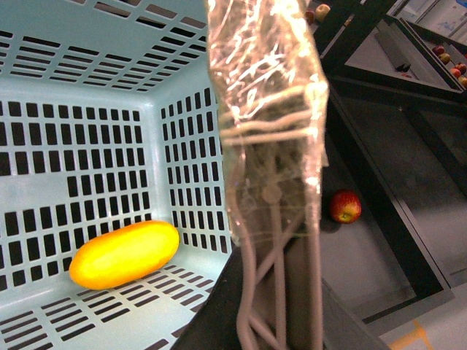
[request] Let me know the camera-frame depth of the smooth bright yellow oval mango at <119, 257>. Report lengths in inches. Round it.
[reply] 11 in.
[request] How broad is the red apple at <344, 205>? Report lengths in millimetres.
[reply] 80 mm.
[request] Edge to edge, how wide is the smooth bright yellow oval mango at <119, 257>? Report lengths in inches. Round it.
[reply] 2 in.
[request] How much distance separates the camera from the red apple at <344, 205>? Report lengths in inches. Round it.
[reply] 28 in.
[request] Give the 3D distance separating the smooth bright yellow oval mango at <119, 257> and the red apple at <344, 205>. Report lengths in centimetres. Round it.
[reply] 58 cm.
